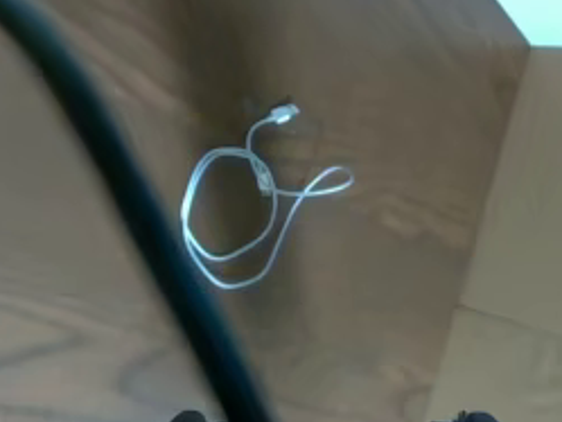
how far is the spot at column 497, row 172 from the spot at column 378, row 335 in real life
Give it in inches.

13.0 inches

Camera distance of the spot at column 466, row 222 (inches)?

40.6 inches

Does the spot at column 355, row 244 appear closer to the camera than the spot at column 513, row 109 in this picture?

Yes

Range to the spot at column 378, row 335 (inches)?

35.5 inches

